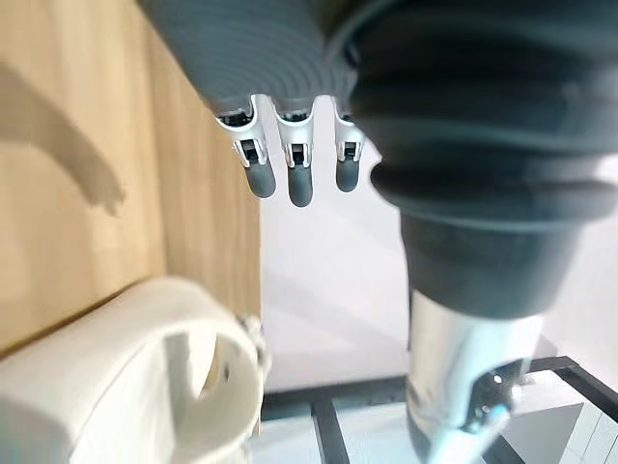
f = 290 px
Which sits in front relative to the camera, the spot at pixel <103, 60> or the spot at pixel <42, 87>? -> the spot at pixel <42, 87>
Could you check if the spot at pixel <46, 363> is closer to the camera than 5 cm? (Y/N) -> N
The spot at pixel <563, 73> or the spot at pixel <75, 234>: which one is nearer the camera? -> the spot at pixel <563, 73>
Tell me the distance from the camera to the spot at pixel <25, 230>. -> roughly 10.0 cm
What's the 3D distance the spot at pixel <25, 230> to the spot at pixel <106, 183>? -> roughly 5.0 cm
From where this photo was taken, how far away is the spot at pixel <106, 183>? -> roughly 14.4 cm
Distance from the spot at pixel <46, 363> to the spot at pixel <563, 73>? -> roughly 14.0 cm
